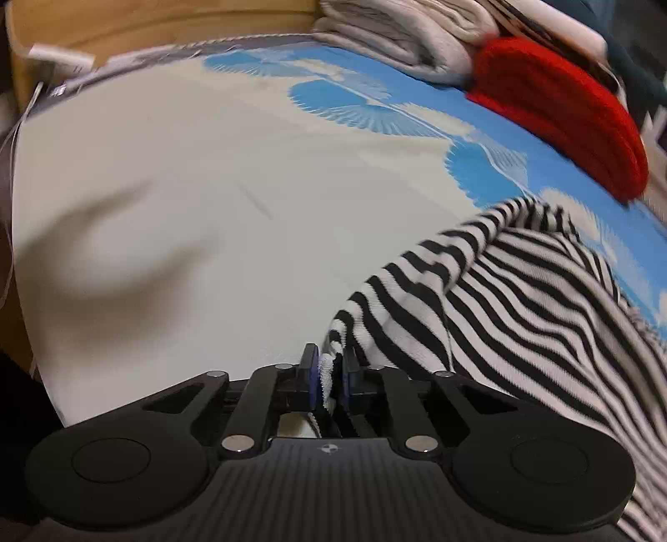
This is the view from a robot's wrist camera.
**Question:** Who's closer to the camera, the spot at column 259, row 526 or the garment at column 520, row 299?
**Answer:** The spot at column 259, row 526.

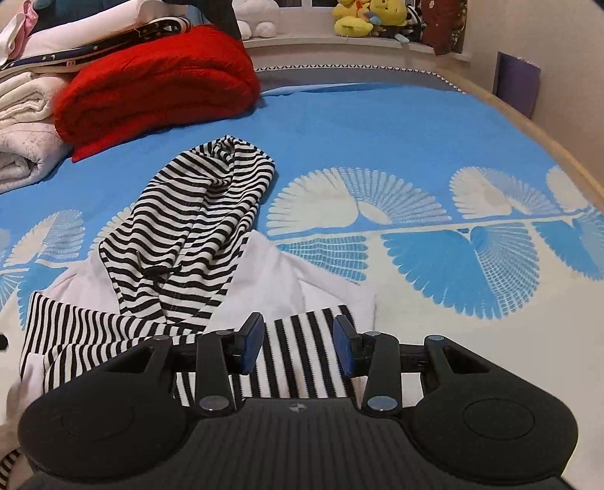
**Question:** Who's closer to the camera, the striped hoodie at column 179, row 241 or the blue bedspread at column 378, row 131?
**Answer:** The striped hoodie.

